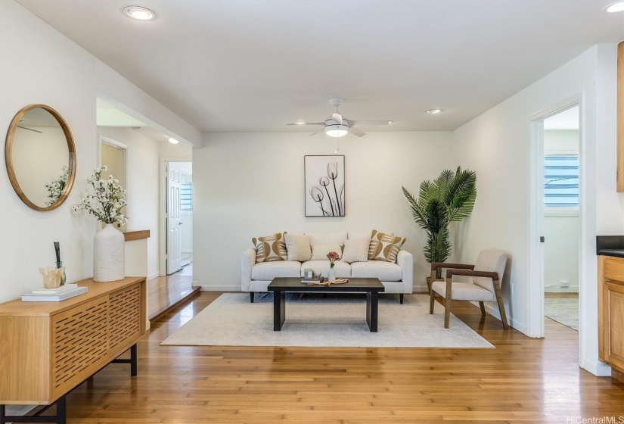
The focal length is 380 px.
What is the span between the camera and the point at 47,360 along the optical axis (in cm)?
198

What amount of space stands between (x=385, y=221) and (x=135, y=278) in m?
4.06

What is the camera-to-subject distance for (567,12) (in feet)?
7.96

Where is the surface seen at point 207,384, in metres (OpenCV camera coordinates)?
(-0.76, 1.25, 2.76)

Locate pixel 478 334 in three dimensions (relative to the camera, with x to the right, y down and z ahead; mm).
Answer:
(1699, 1247, 3861)

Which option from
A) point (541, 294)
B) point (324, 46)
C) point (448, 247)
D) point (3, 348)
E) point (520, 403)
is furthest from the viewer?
point (448, 247)

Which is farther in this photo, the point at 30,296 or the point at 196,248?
the point at 196,248

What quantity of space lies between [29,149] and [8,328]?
1.12 meters

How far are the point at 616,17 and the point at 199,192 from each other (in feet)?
17.7

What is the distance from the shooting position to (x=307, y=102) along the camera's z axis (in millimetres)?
4418

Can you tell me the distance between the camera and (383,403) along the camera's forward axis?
2.46 metres

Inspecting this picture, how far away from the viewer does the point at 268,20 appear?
2498mm

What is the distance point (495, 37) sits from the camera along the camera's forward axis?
276 centimetres

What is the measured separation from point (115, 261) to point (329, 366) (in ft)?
6.12

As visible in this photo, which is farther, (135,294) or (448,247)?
(448,247)

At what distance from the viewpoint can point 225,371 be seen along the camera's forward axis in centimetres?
298

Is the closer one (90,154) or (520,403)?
(520,403)

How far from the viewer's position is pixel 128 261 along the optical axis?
4062 millimetres

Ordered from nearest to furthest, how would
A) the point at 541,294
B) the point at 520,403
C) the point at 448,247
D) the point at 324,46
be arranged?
the point at 520,403, the point at 324,46, the point at 541,294, the point at 448,247

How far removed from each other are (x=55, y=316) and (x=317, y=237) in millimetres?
4146

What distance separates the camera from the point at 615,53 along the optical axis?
2957 mm

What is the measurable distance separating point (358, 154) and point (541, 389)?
421cm

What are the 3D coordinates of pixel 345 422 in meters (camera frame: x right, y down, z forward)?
(0.20, 1.24, 2.23)
